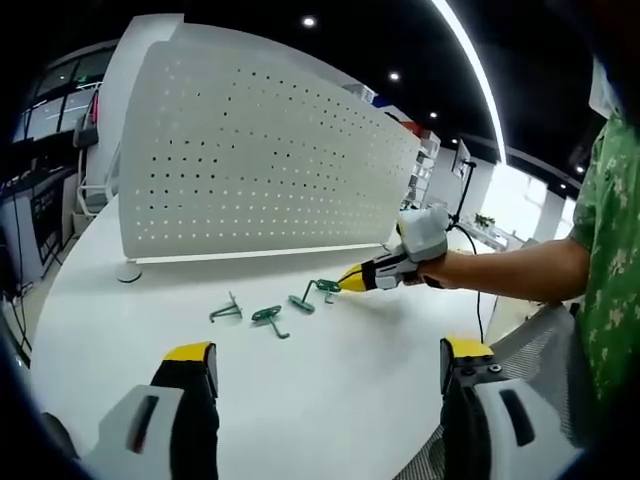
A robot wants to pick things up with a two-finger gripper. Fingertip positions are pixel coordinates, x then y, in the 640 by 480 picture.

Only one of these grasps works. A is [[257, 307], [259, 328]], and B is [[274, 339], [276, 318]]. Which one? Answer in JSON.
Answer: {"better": "A", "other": "finger_hits_object"}

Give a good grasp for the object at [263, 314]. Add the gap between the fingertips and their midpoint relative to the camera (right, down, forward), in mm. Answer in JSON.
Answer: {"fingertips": [[256, 308], [264, 327]], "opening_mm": 38, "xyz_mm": [-87, 98, 262]}

